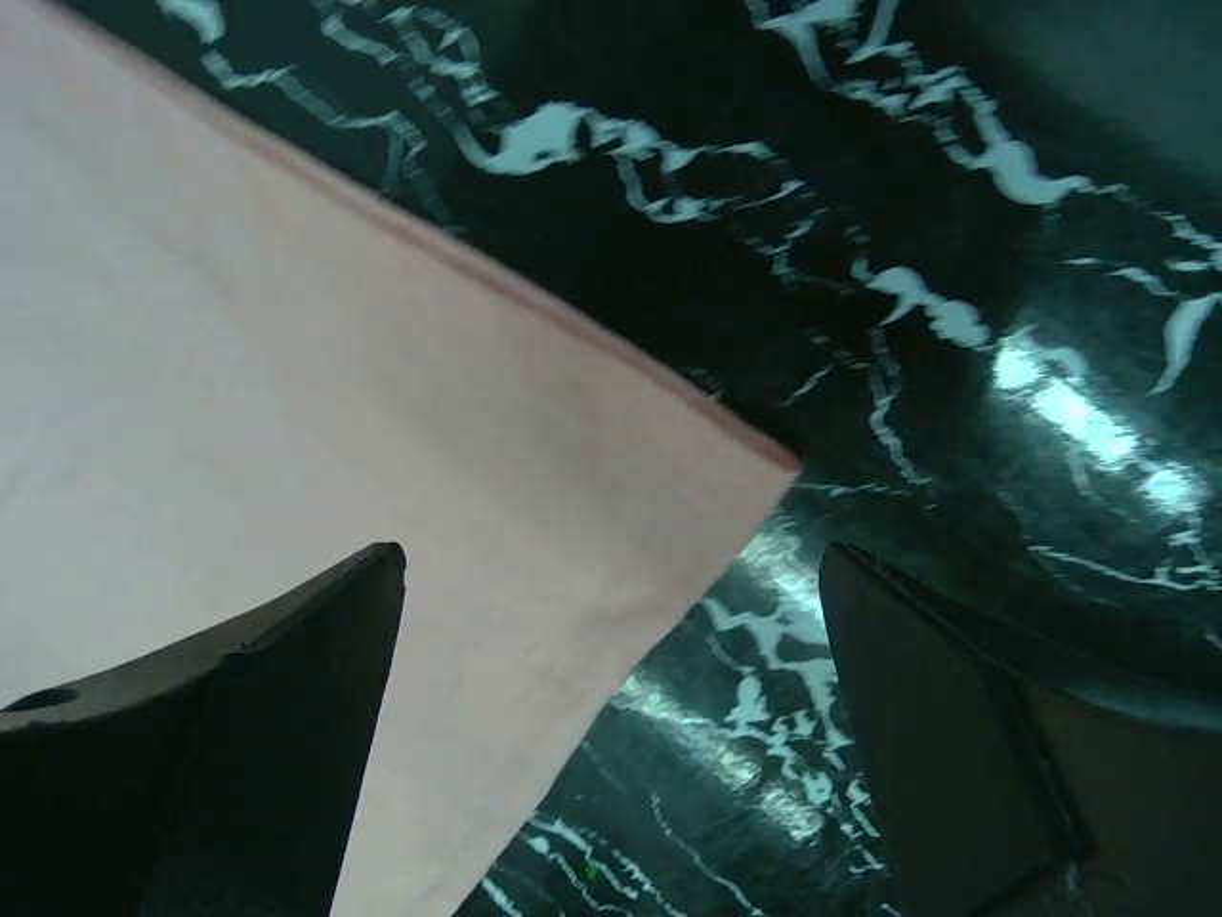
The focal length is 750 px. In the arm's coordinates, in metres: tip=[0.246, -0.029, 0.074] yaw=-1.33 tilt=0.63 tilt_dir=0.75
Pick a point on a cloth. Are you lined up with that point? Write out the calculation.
Cloth: pixel (264, 377)
Spot straight below the gripper: (695, 461)
Gap right in the picture ≈ -0.148 m
Gap up in the picture ≈ 0.015 m
Picture right, in the arm's axes = (cos(yaw), sin(yaw)) = (cos(-1.33), sin(-1.33)) = (0.238, -0.971)
Picture up, in the arm's axes = (-sin(yaw), cos(yaw)) = (0.971, 0.238)
Move = gap right * picture right + gap up * picture up = -0.148 * (0.238, -0.971) + 0.015 * (0.971, 0.238) = (-0.021, 0.147) m
New position = tip + move = (0.246, -0.029) + (-0.021, 0.147) = (0.225, 0.118) m
Length of the move = sqrt((-0.021)^2 + 0.147^2) = 0.148 m
Lined up (within 0.02 m)? 0.148 >= 0.02, so no
